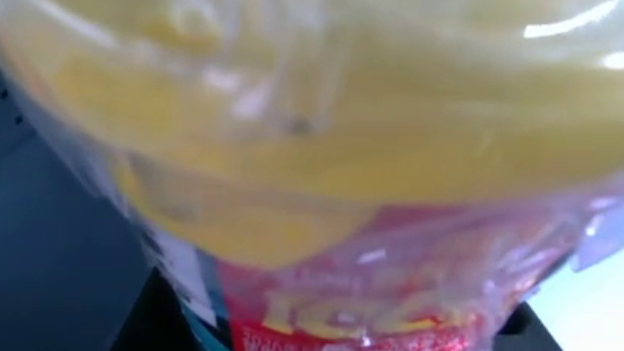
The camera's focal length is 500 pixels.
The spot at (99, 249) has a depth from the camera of 302 mm.
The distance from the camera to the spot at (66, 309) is 276 mm.
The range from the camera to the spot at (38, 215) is 306 mm.
